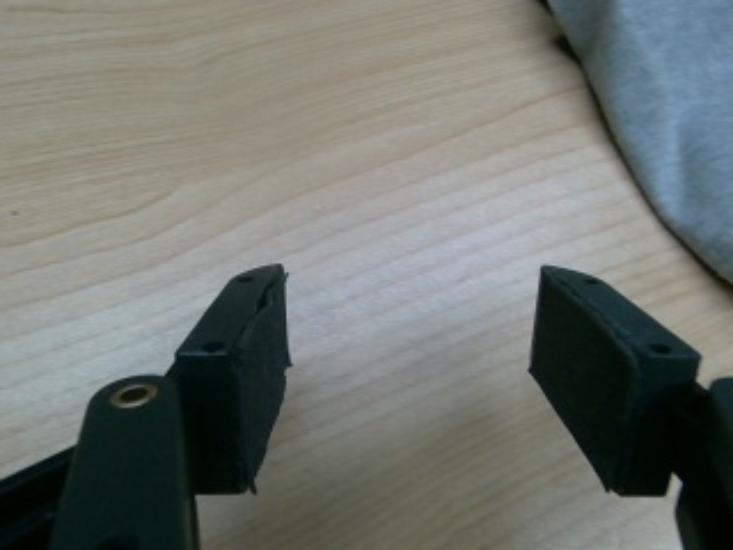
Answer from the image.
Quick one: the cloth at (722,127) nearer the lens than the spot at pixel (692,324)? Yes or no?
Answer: No.
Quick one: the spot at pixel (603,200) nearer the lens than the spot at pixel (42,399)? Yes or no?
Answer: No.
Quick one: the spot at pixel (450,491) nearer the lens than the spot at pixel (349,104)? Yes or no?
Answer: Yes.
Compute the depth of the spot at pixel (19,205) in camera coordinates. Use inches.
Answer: 5.2in.
